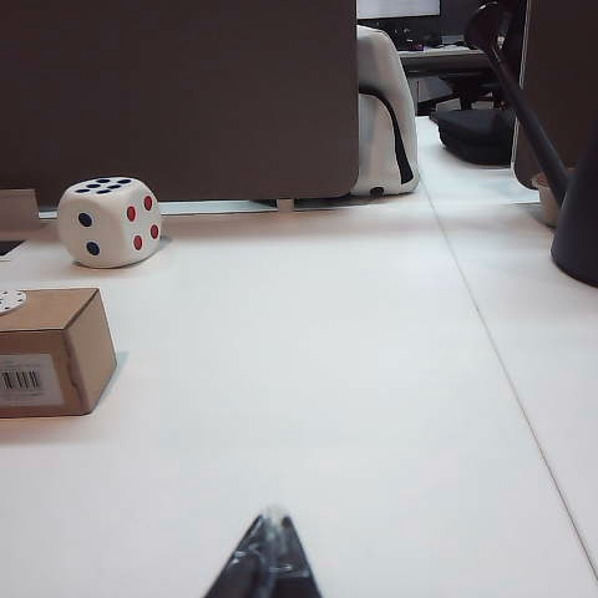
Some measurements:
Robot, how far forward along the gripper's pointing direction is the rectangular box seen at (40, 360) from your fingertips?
Looking down the gripper's axis, the fingertips are behind the rectangular box seen at (40, 360) by 22.9 centimetres.

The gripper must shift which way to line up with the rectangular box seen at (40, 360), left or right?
Aligning the TCP with the rectangular box seen at (40, 360) requires a shift to the left.

